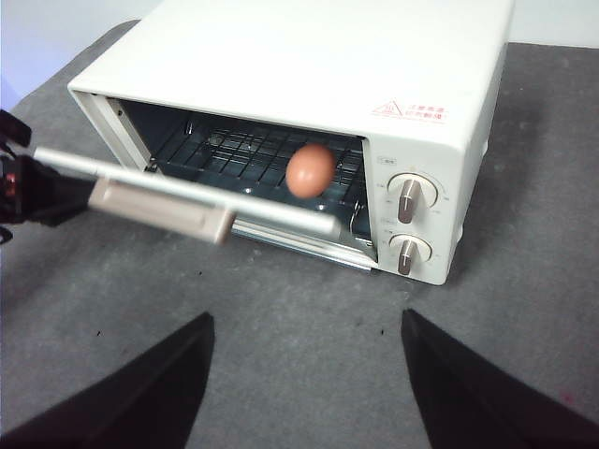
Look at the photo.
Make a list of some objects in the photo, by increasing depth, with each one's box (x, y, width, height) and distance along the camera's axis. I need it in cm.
1. white toaster oven: [37, 0, 475, 284]; 33.5 cm
2. brown egg: [285, 143, 51, 55]; 39.3 cm

